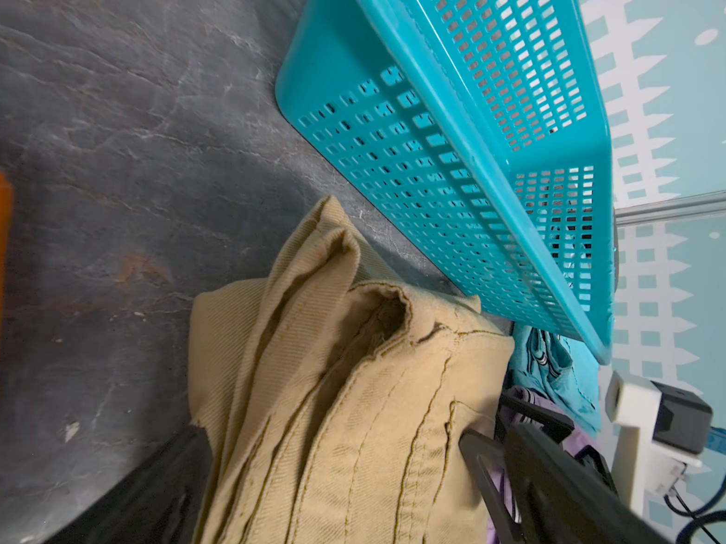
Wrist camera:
TCP advance needed to reach the turquoise basket at [446, 101]: 5.7 cm
gripper-frame vertical shift to the turquoise basket at [446, 101]: 8.9 cm up
the turquoise basket at [446, 101] lateral offset from jaws: 3.2 cm to the right
